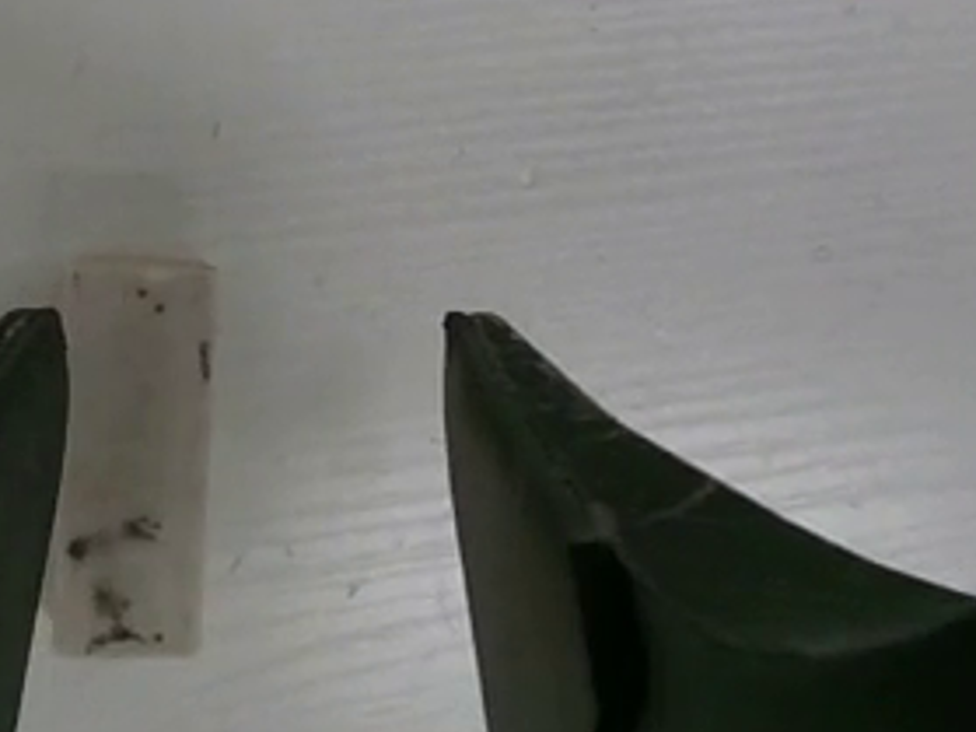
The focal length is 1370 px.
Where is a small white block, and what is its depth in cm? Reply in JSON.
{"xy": [138, 453], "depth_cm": 18.3}
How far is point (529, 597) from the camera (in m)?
0.099
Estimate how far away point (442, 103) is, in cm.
19.6
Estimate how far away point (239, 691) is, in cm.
19.9
